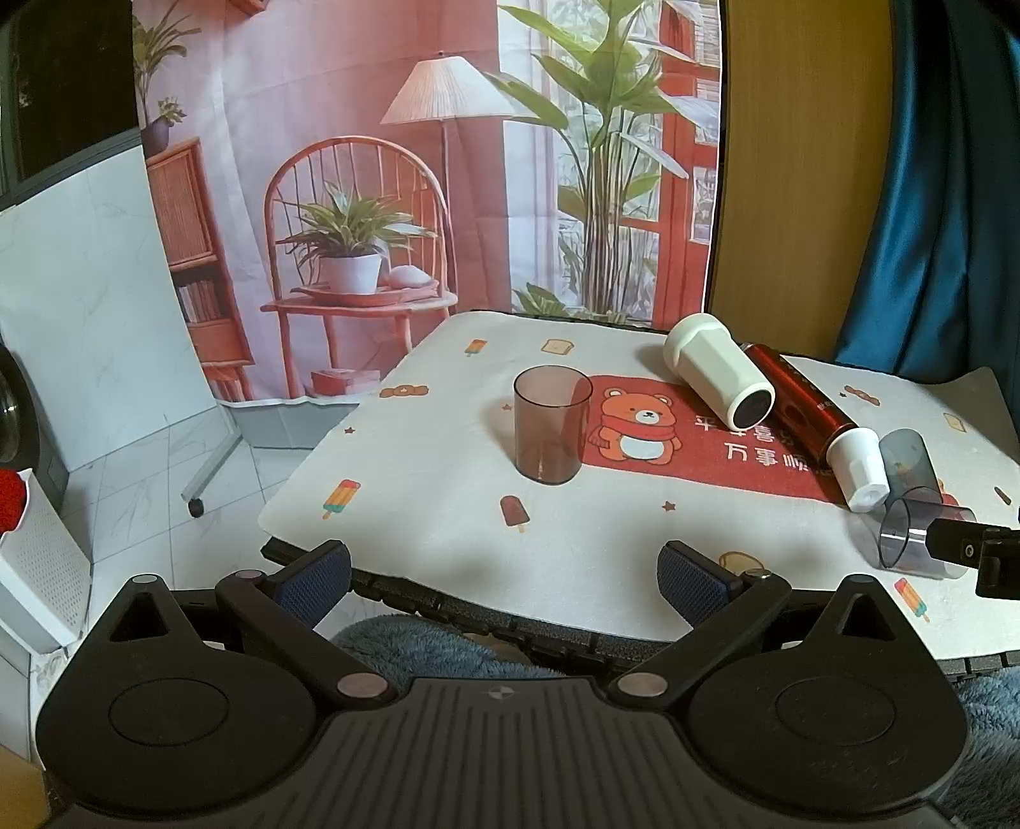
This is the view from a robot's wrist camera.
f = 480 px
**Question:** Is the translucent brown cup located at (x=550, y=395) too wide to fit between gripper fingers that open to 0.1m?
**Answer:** no

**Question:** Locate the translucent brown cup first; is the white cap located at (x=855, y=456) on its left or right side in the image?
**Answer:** right

